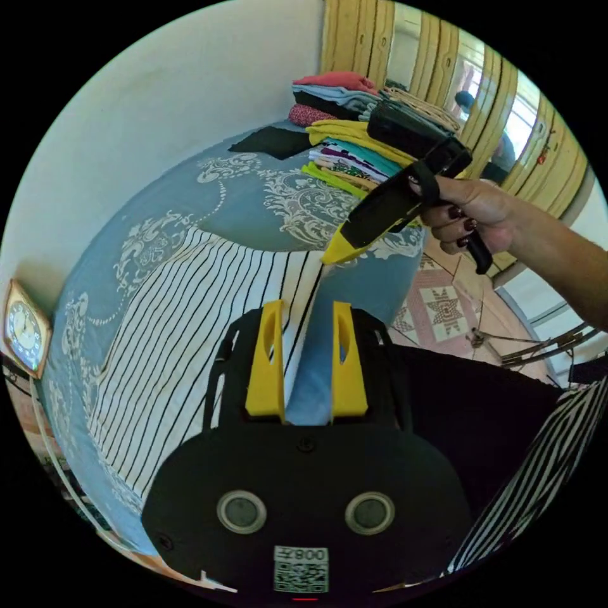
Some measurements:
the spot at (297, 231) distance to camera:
0.34 m.
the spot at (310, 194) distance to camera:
0.39 m.
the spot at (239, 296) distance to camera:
0.27 m.
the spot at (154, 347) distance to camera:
0.23 m.
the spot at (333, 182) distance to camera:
0.41 m.
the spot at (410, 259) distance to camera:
0.34 m.
